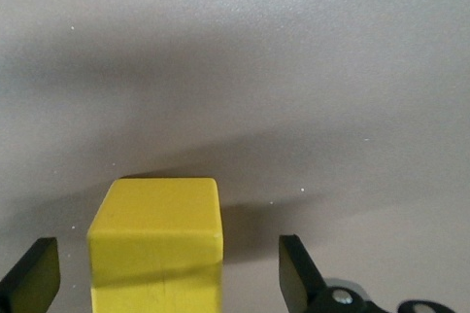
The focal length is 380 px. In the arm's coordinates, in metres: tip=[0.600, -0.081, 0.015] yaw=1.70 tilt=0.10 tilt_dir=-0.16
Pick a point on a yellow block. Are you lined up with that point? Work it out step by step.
Yellow block: at (155, 240)
Spot straight below the gripper: (168, 243)
Offset right in the picture ≈ -0.002 m
Offset up in the picture ≈ 0.015 m
Picture right, in the arm's axes = (cos(yaw), sin(yaw)) = (cos(1.70), sin(1.70)) = (-0.129, 0.992)
Picture up, in the arm's axes = (-sin(yaw), cos(yaw)) = (-0.992, -0.129)
Move = offset right * picture right + offset up * picture up = -0.002 * (-0.129, 0.992) + 0.015 * (-0.992, -0.129) = (-0.015, -0.004) m
New position = tip + move = (0.600, -0.081) + (-0.015, -0.004) = (0.585, -0.085) m
Distance to move = sqrt((-0.015)^2 + (-0.004)^2) = 0.016 m
Lined up (within 0.02 m)? 0.016 < 0.02, so yes
